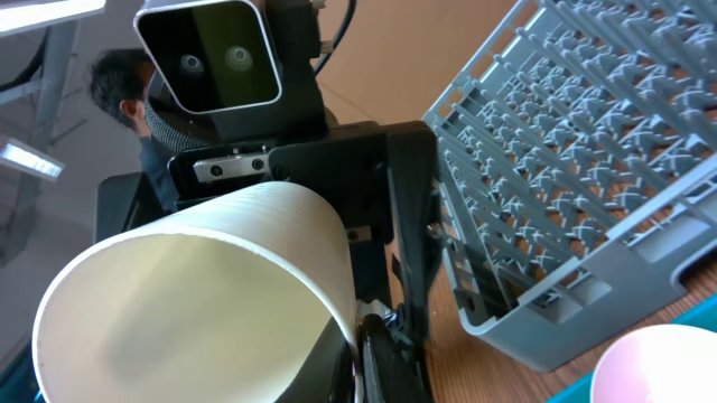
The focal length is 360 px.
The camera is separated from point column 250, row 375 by 11.7 centimetres.
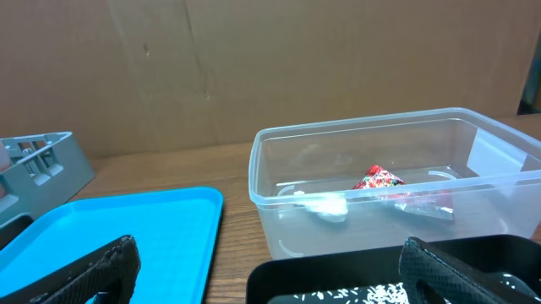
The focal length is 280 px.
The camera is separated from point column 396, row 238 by 29.2 centimetres.
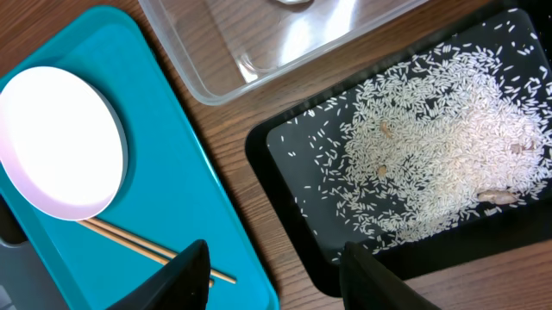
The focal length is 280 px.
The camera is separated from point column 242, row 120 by 29.7 centimetres.
